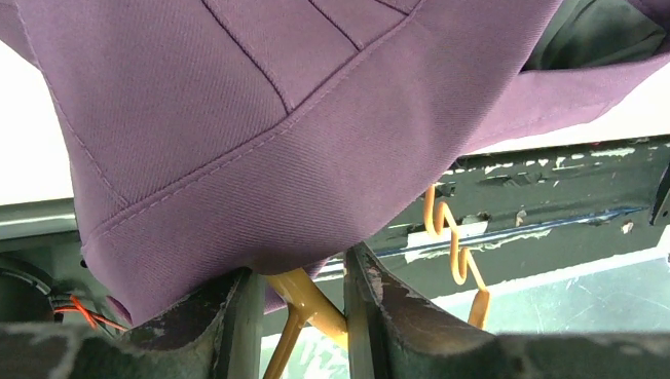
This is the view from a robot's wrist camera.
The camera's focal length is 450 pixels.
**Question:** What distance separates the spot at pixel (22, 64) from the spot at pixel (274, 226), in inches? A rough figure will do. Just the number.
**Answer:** 6

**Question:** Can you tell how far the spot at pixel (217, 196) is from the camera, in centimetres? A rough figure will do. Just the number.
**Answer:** 10

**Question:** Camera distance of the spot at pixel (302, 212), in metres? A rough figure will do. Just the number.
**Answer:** 0.11

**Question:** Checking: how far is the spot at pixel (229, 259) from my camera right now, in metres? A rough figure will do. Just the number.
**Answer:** 0.11

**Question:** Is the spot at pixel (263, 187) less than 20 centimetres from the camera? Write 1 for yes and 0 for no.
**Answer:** 1

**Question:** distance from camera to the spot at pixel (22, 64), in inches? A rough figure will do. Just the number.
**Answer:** 7

